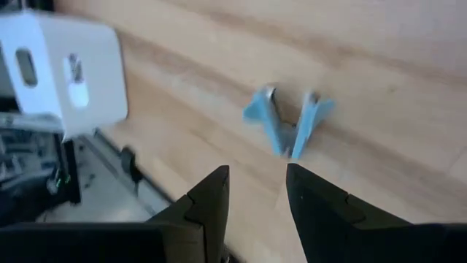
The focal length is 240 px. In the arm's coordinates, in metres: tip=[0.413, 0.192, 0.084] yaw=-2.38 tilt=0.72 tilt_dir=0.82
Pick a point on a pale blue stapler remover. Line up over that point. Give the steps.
Pale blue stapler remover: at (287, 136)
Spot straight below the gripper: (313, 134)
Error right in the image ≈ -0.021 m
Error up in the image ≈ -0.010 m
Image right, in the arm's axes = (cos(yaw), sin(yaw)) = (cos(-2.38), sin(-2.38)) = (-0.724, -0.690)
Image up, in the arm's axes = (-sin(yaw), cos(yaw)) = (0.690, -0.724)
Move = error right · image right + error up · image up = -0.021 · (-0.724, -0.690) + (-0.010) · (0.690, -0.724) = (0.008, 0.022) m
Goal = tip + move = (0.413, 0.192) + (0.008, 0.022) = (0.421, 0.214) m
Length of the move = √(0.008² + 0.022²) = 0.023 m
Already lined up (within 0.02 m)? 0.023 ≥ 0.02, so no
